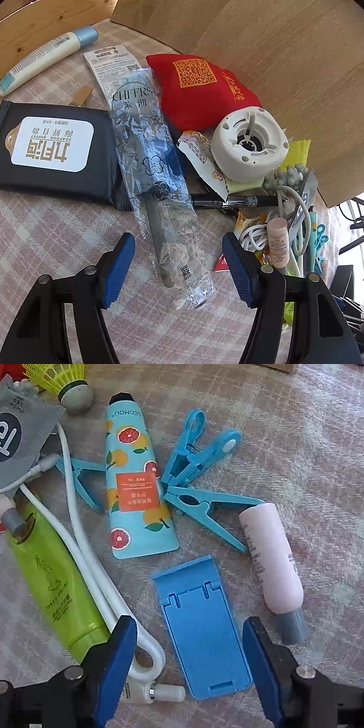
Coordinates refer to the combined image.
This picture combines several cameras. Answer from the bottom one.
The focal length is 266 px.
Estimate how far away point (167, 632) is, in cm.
14.5
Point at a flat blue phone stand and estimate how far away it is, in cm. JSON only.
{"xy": [201, 623], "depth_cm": 13.8}
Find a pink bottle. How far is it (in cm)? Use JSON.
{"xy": [269, 563], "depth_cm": 12.2}
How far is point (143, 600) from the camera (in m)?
0.149
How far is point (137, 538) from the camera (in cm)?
14.1
